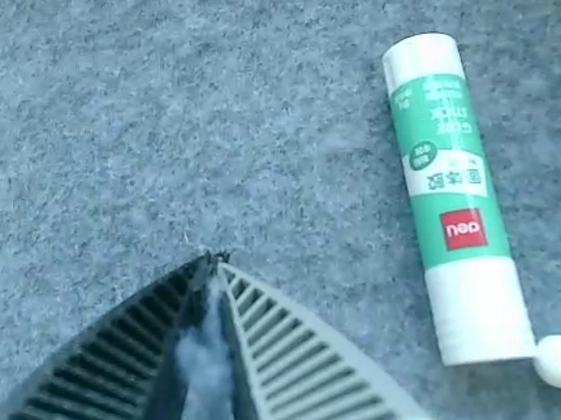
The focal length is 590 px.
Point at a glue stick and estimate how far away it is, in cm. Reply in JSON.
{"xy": [480, 315], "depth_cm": 12.7}
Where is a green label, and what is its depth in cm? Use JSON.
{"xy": [460, 225], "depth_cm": 13.3}
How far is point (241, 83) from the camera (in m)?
0.19
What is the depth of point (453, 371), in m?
0.14
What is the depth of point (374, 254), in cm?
15.6
